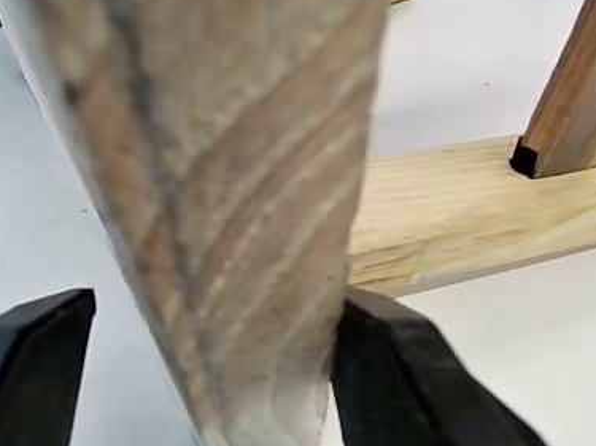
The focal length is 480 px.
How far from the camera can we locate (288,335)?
7.9cm

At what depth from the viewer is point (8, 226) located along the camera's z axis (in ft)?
0.521

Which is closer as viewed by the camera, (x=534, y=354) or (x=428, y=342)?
(x=428, y=342)

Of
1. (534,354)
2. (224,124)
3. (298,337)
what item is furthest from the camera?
(534,354)

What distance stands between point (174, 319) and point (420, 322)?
37mm

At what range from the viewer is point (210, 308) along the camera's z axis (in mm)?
68

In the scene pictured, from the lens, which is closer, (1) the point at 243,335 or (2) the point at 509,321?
(1) the point at 243,335

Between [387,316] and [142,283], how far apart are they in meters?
0.037

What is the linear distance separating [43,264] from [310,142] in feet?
0.407

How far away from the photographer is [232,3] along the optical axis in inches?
1.98

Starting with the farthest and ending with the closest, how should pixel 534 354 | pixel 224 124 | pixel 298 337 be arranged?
pixel 534 354, pixel 298 337, pixel 224 124

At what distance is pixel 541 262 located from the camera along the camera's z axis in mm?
171

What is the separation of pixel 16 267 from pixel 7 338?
0.323 ft

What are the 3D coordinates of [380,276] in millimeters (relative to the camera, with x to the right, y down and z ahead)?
(23, 16, 142)

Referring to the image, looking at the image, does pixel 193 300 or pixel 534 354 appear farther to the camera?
pixel 534 354

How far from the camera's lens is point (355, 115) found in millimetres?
64

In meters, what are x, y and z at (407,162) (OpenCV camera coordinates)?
(0.033, -0.018, 0.159)

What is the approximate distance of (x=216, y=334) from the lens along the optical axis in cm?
7.1

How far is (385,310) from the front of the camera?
0.256ft

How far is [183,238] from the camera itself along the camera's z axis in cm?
6.1

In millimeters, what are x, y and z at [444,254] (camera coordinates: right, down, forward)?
(41, 10, 148)

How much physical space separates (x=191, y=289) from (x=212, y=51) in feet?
0.102
